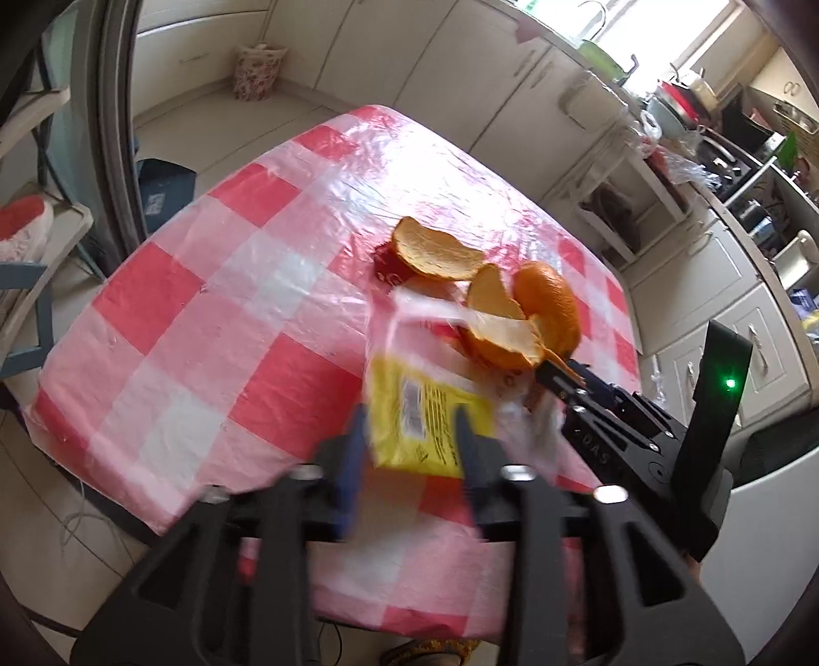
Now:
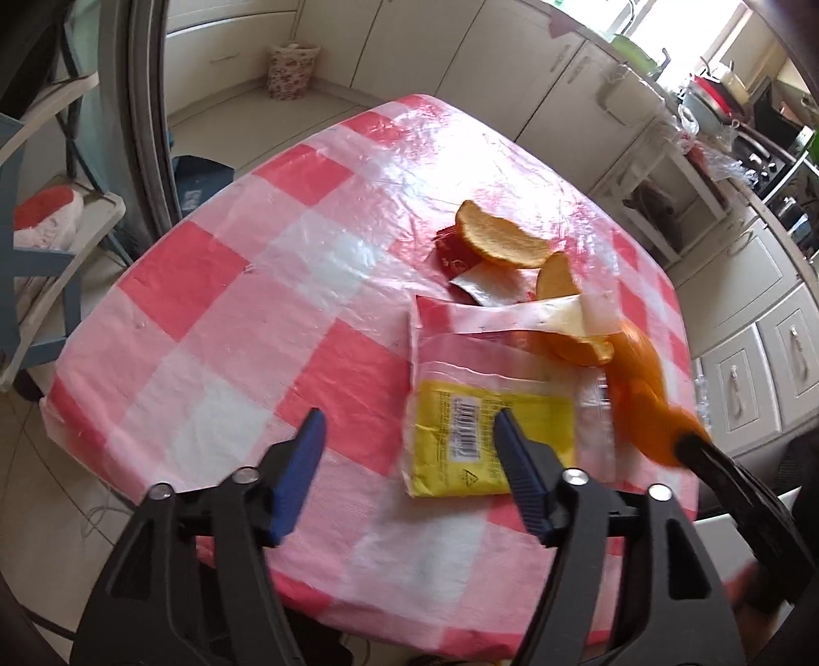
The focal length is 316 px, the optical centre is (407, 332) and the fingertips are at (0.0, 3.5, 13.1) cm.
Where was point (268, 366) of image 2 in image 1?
[222, 376]
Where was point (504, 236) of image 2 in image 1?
[441, 249]
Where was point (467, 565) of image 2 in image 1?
[401, 549]
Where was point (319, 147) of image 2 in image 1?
[270, 166]
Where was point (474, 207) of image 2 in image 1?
[413, 222]
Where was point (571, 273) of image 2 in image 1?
[503, 283]
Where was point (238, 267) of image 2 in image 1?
[195, 287]
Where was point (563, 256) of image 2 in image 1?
[495, 268]
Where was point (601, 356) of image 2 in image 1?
[529, 359]
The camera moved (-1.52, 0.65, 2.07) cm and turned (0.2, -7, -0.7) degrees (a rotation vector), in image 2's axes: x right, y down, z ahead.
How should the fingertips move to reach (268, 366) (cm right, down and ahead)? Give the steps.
In image 1: (222, 376)
Lens distortion: too large to triangulate
Depth by eye ≈ 12.6 cm
Right of the camera ≈ -6.0 cm
Down from the camera ≈ 1.4 cm
From the fingertips = (right, down, depth) - fingertips = (-6.0, 1.4, 12.6) - (0.0, 3.5, 13.1) = (-6.0, -2.1, -0.5) cm
Is that point where the fingertips would close? no
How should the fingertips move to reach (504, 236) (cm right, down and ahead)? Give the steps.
In image 1: (441, 249)
Lens distortion: too large to triangulate
Depth by eye ≈ 21.0 cm
Right of the camera ≈ 6.9 cm
Down from the camera ≈ -6.8 cm
From the fingertips = (right, down, depth) - fingertips = (6.9, -6.8, 21.0) - (0.0, 3.5, 13.1) = (6.9, -10.3, 7.9) cm
Is that point where the fingertips would close? no
